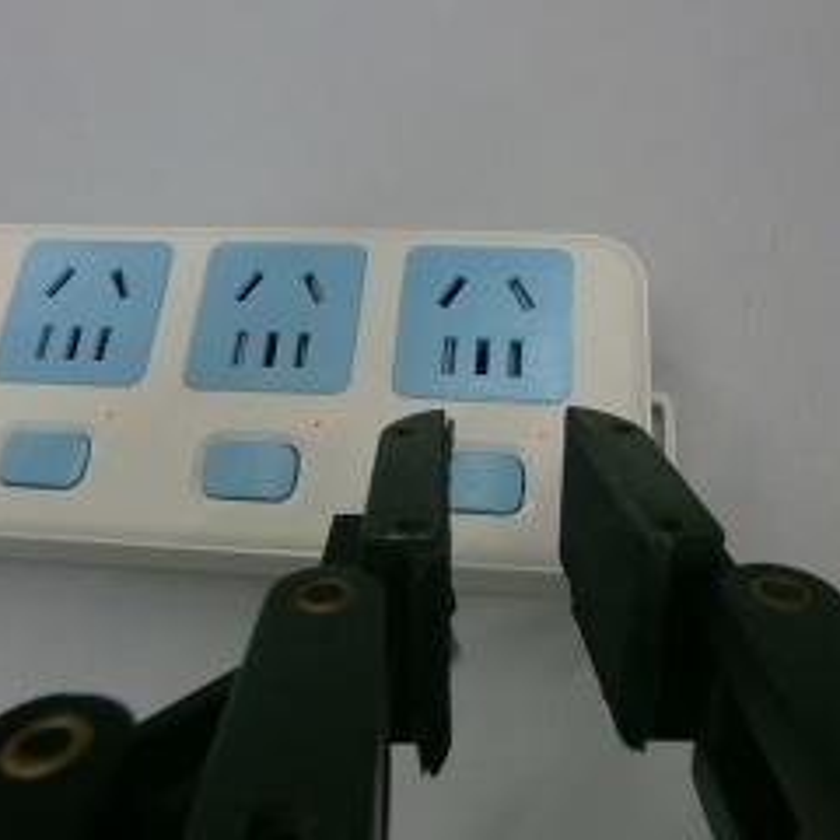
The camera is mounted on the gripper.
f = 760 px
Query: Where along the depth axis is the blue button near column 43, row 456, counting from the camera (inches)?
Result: Somewhere near 6in.
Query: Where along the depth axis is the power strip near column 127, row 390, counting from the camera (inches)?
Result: Somewhere near 6in.
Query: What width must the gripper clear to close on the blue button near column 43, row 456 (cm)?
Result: About 1cm, judging by the image.
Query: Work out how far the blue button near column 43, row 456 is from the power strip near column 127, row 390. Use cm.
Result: Roughly 2cm in a straight line.
